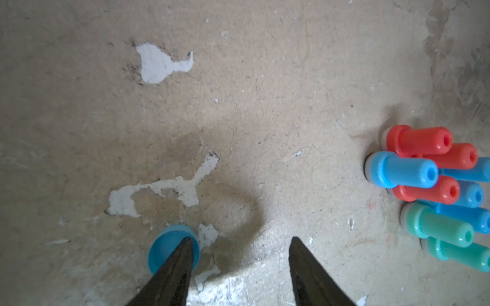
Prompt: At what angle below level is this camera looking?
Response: approximately 73 degrees

